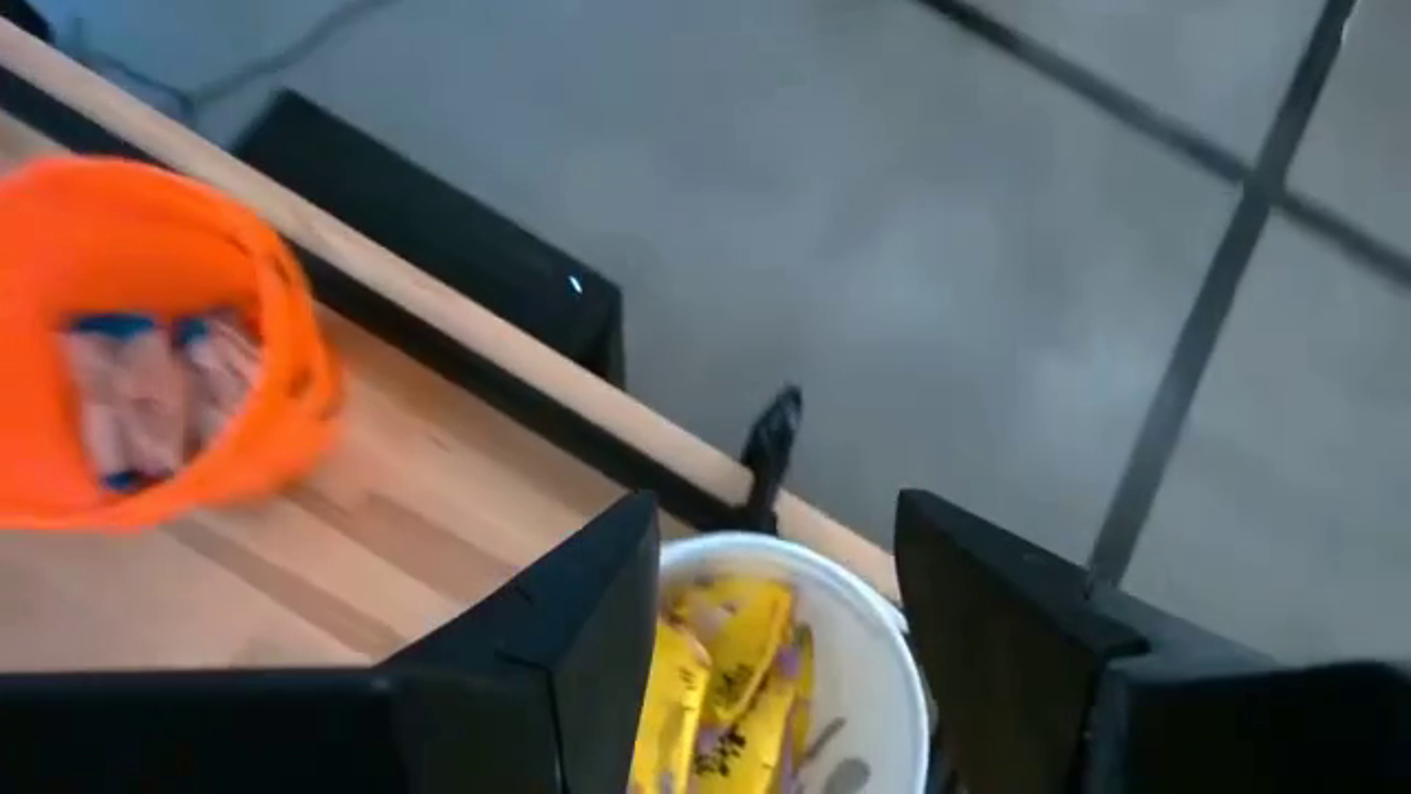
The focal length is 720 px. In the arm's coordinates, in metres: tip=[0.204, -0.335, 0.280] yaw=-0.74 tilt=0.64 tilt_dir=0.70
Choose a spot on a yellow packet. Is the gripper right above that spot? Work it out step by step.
Yellow packet: at (677, 676)
Spot straight below the gripper: (698, 569)
Gap right in the picture ≈ -0.008 m
Gap up in the picture ≈ -0.043 m
Picture right, in the arm's axes = (cos(yaw), sin(yaw)) = (cos(-0.74), sin(-0.74)) = (0.738, -0.674)
Picture up, in the arm's axes = (-sin(yaw), cos(yaw)) = (0.674, 0.738)
Move = gap right · picture right + gap up · picture up = -0.008 · (0.738, -0.674) + (-0.043) · (0.674, 0.738) = (-0.035, -0.026) m
Target = tip + move = (0.204, -0.335) + (-0.035, -0.026) = (0.169, -0.361) m
Distance to move = √((-0.035)² + (-0.026)²) = 0.044 m
Lined up (within 0.02 m)? 0.044 ≥ 0.02, so no
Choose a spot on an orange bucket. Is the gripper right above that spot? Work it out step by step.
Orange bucket: at (124, 241)
Spot straight below the gripper: (698, 569)
Gap right in the picture ≈ -0.263 m
Gap up in the picture ≈ 0.143 m
Picture right, in the arm's axes = (cos(yaw), sin(yaw)) = (cos(-0.74), sin(-0.74)) = (0.738, -0.674)
Picture up, in the arm's axes = (-sin(yaw), cos(yaw)) = (0.674, 0.738)
Move = gap right · picture right + gap up · picture up = -0.263 · (0.738, -0.674) + 0.143 · (0.674, 0.738) = (-0.098, 0.283) m
Target = tip + move = (0.204, -0.335) + (-0.098, 0.283) = (0.106, -0.052) m
Distance to move = √((-0.098)² + 0.283²) = 0.299 m
Lined up (within 0.02 m)? 0.299 ≥ 0.02, so no
